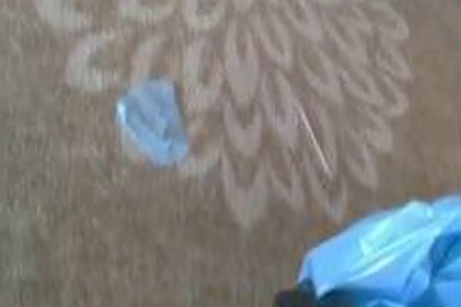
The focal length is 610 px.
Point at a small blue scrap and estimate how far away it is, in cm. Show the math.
Position in the image: (149, 118)
Opposite edges: (125, 132), (181, 117)
Apparent size = √((181 - 125)² + (132 - 117)²) = 58 px
True size ≈ 4.6 cm
Distance = focal length · true size / apparent size = 610 · 4.6 / 58 = 48.4 cm
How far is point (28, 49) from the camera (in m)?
0.43
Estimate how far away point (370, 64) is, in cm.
64.5
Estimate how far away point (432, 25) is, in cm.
74.0
